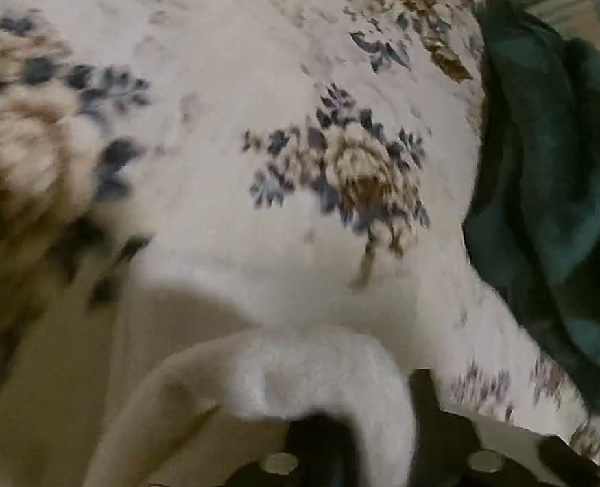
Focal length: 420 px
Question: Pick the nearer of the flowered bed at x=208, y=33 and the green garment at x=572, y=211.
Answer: the flowered bed

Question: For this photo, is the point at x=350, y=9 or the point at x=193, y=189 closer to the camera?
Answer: the point at x=193, y=189

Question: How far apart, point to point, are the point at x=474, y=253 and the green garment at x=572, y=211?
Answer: 14.8 centimeters

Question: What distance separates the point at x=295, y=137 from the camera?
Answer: 36.6 centimeters

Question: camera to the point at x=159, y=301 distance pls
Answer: 23.7 centimeters

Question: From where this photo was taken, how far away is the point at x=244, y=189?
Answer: 31.2 centimeters

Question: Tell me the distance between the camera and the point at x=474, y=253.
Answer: 54.0 centimeters

